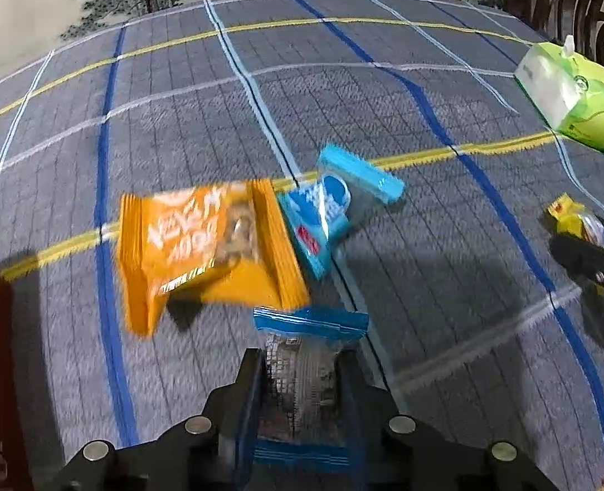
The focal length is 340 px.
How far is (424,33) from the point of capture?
30.7 centimetres

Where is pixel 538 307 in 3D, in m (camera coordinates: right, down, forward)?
(0.119, 0.029, 0.141)

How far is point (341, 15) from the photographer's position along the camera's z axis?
31.3 cm

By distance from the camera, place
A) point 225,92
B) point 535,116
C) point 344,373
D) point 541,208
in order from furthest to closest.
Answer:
point 535,116 > point 225,92 > point 541,208 > point 344,373

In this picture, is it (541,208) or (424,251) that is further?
(541,208)

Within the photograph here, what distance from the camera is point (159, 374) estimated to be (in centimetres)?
12.0

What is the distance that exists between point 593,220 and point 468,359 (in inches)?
4.43

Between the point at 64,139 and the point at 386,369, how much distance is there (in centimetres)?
24.9

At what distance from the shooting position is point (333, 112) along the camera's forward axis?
0.681ft

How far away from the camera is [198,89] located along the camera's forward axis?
220mm

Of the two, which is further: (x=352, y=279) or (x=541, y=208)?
(x=541, y=208)

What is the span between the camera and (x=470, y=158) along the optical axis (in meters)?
0.192

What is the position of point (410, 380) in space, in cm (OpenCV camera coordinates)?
(4.3, 5.3, 12.3)

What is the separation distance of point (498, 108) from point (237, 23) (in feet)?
0.847

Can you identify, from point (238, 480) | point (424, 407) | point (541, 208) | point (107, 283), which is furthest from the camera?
point (541, 208)

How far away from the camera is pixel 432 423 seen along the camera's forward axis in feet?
0.374

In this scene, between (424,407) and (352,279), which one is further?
(352,279)

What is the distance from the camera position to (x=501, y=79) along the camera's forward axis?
267 millimetres

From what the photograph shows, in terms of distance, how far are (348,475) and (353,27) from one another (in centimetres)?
35.9

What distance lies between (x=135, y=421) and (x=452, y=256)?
0.158 meters

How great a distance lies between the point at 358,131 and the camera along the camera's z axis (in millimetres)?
199

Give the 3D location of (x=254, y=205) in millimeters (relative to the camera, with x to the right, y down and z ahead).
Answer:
(-18, -16, 131)

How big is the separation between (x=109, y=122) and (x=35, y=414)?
18.8 centimetres
